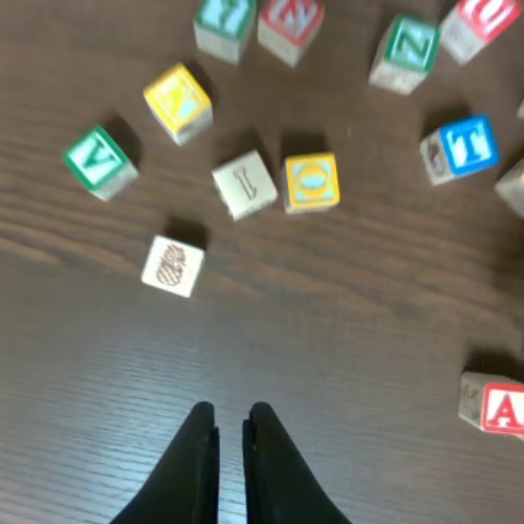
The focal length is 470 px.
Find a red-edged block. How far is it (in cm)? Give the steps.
Location: (507, 398)
Opposite edges: (505, 434), (509, 385)
Apparent span = sqrt((509 - 505)^2 + (434 - 385)^2) = 49 px
Actual span: about 2.9 cm
Distance = focal length * actual span / apparent span = 470 * 2.9 / 49 = 27.8 cm
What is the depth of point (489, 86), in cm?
31.4
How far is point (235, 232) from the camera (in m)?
0.312
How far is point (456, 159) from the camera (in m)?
0.282
